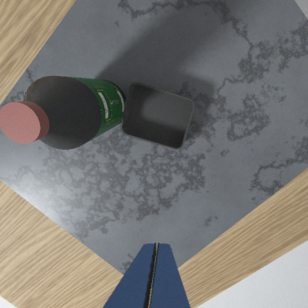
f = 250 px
fingertip distance (the bottle) ... 15.8 cm.
